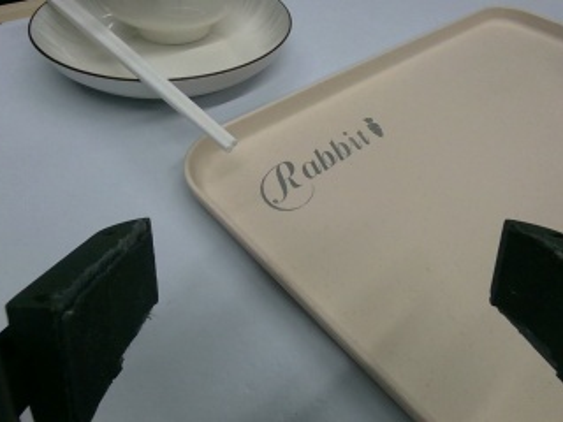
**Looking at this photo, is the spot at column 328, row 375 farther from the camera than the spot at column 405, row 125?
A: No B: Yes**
A

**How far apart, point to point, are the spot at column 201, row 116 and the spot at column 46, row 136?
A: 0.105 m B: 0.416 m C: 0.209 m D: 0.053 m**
A

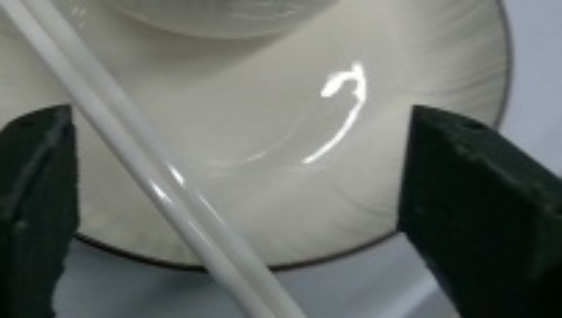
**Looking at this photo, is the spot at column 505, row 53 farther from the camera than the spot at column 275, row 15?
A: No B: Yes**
B

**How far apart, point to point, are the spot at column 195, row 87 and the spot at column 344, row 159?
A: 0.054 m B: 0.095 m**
A

